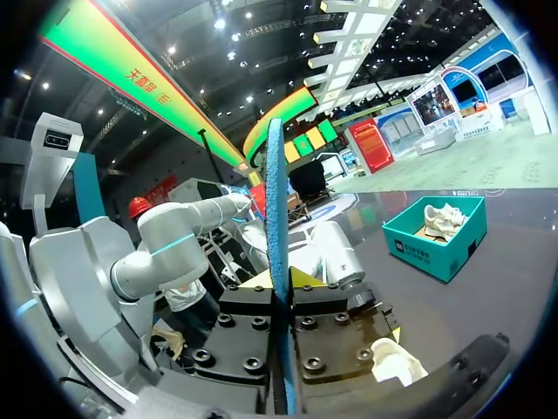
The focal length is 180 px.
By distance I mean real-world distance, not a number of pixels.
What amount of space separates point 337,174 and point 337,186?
67.3 centimetres

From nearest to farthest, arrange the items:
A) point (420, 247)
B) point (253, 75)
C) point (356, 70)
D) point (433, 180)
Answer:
point (420, 247), point (433, 180), point (253, 75), point (356, 70)

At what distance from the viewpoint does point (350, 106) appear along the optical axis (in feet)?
26.823

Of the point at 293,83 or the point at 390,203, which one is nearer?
the point at 390,203

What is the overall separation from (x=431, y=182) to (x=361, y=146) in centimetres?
442.6

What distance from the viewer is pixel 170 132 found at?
19.872ft

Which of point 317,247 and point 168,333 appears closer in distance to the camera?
point 317,247

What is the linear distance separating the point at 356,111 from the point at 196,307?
388.99 inches

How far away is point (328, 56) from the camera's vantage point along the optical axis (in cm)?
535.4

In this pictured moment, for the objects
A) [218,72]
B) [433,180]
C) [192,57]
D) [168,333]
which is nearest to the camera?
[168,333]

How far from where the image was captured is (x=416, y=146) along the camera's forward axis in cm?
537.6

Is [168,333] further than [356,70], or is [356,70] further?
[356,70]

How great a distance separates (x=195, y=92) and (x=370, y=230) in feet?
22.325

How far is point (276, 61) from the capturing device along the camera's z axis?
17.612ft

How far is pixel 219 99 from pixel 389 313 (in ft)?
25.154

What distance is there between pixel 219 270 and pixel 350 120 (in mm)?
8698

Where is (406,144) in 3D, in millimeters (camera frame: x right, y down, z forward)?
(5215, -2363, 6240)

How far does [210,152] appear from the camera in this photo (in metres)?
7.246

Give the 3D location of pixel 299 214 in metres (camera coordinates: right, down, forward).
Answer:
(0.575, 0.463, 6.308)

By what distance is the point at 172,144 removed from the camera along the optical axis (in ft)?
22.768

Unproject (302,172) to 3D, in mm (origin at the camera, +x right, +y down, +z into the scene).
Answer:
(764, -1116, 7201)

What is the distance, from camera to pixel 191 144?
7.295 m

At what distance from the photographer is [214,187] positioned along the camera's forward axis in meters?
6.326
